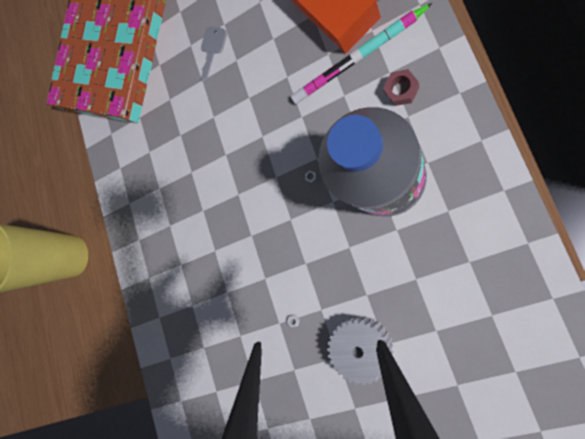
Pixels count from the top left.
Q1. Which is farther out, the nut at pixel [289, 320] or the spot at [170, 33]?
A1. the spot at [170, 33]

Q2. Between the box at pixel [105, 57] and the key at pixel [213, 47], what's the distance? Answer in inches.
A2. 5.2 inches

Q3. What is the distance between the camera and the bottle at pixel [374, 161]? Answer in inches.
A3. 9.0 inches

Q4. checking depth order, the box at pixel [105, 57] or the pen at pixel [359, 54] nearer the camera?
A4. the pen

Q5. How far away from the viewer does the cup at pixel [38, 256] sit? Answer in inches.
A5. 16.2 inches

